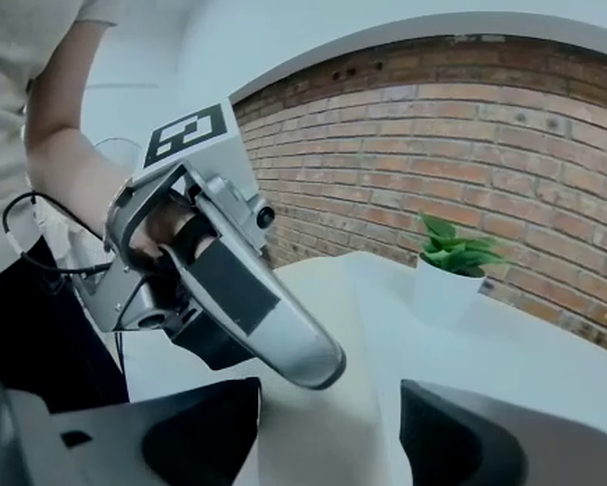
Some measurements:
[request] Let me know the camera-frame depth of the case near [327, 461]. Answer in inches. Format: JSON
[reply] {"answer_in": 4.3}
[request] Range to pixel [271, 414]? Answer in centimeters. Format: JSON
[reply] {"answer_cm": 15.3}
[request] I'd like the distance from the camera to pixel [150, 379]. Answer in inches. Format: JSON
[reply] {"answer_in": 7.1}
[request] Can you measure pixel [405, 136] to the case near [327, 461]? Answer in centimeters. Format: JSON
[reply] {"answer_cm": 77.3}
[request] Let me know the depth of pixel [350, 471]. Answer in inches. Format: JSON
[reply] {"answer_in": 3.9}
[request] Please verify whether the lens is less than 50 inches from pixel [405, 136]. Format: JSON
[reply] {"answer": true}
